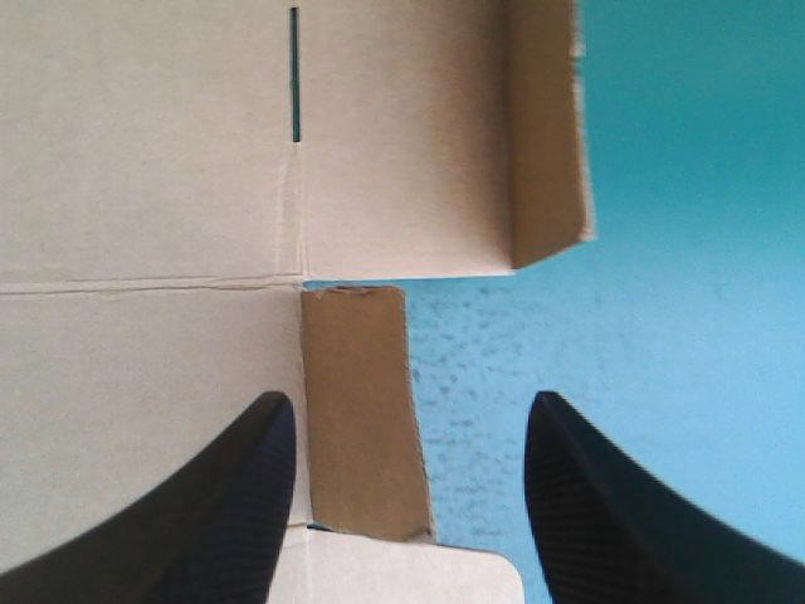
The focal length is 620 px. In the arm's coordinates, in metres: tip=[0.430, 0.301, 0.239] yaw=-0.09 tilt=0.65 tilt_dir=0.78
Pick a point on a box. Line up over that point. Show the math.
Box: pixel (208, 156)
Spot straight below the gripper: (244, 386)
Error right in the picture: about -0.019 m
Error up in the picture: about 0.094 m
Picture right, in the arm's axes = (cos(yaw), sin(yaw)) = (cos(-0.09), sin(-0.09)) = (0.996, -0.090)
Picture up, in the arm's axes = (-sin(yaw), cos(yaw)) = (0.090, 0.996)
Move = error right * picture right + error up * picture up = -0.019 * (0.996, -0.090) + 0.094 * (0.090, 0.996) = (-0.010, 0.095) m
Target = tip + move = (0.430, 0.301) + (-0.010, 0.095) = (0.420, 0.396) m
Length of the move = sqrt((-0.010)^2 + 0.095^2) = 0.096 m
Lined up to begin with (within 0.02 m)? 0.096 >= 0.02, so no
